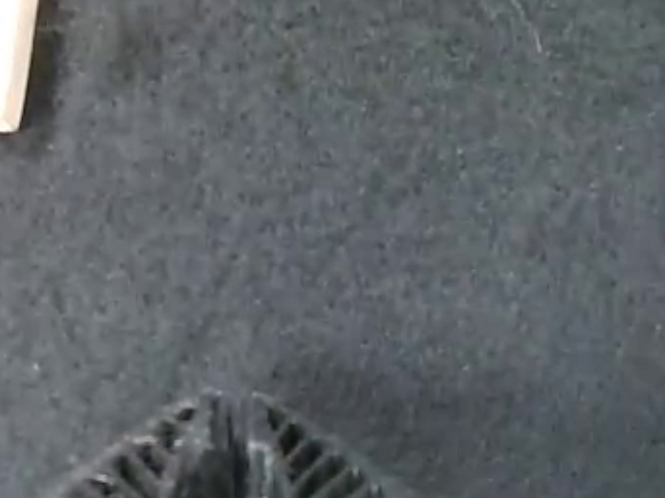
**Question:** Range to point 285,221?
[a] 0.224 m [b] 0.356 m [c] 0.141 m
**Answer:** c

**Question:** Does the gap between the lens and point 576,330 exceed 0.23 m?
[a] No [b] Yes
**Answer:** a

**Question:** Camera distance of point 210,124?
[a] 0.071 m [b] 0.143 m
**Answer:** b

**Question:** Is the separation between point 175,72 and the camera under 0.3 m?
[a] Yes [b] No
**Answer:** a

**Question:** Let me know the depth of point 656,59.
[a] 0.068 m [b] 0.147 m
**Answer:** b

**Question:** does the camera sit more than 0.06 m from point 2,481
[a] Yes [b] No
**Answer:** a

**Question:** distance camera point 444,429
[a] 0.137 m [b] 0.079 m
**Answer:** a

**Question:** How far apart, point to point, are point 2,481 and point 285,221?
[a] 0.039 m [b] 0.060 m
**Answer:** b

